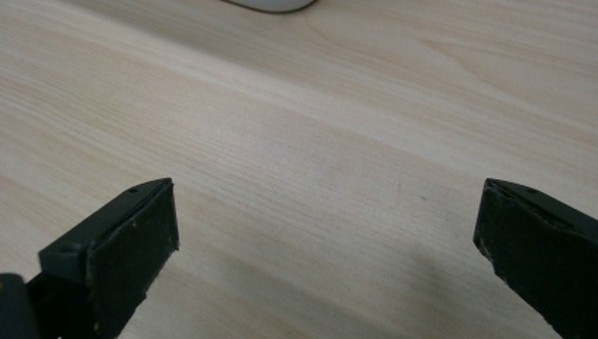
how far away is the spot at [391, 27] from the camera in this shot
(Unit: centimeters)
16.9 centimeters
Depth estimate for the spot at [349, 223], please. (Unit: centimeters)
12.0 centimeters
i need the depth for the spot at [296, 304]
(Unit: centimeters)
10.7 centimeters
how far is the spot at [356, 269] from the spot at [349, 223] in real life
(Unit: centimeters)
1.7 centimeters
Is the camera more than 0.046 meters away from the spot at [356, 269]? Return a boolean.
true
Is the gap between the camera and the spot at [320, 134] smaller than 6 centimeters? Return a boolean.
false
